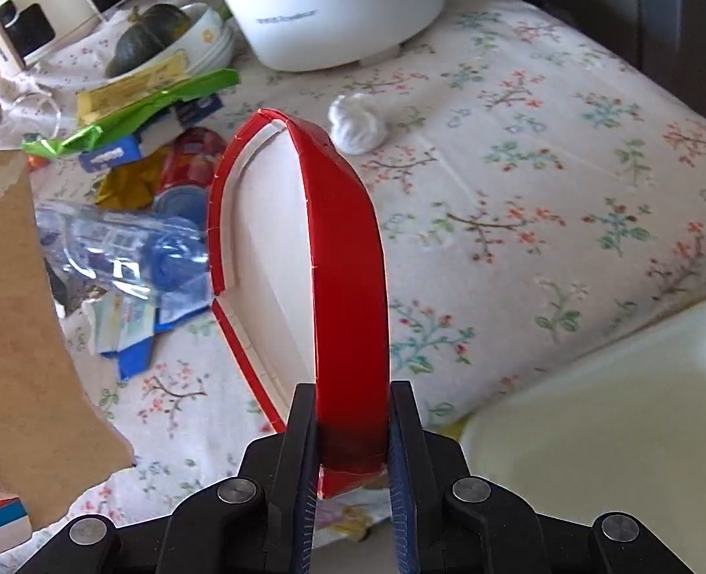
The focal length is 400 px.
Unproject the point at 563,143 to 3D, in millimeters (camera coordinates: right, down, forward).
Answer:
(141, -95, 282)

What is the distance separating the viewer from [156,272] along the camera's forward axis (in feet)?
0.93

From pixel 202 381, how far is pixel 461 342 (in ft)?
0.50

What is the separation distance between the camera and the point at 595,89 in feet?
0.99

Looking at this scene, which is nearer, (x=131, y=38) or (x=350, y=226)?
(x=350, y=226)

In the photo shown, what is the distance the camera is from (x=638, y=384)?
275mm

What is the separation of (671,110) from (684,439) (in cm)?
24.5

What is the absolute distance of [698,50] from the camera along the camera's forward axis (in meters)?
0.35

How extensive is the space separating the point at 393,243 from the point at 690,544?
313 millimetres

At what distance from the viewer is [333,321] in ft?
0.29

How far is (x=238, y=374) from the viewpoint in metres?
0.27

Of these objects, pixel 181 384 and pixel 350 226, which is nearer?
pixel 350 226

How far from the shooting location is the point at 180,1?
551 mm

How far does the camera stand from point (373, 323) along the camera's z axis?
9.1cm

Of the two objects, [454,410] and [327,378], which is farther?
[454,410]

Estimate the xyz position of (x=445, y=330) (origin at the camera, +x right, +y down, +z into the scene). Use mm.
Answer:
(47, 23, 237)

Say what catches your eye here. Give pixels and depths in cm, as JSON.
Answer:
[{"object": "white bin", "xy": [678, 453], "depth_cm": 27.9}, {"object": "red paper bowl", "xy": [344, 283], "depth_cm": 9.0}]

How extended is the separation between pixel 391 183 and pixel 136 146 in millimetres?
197
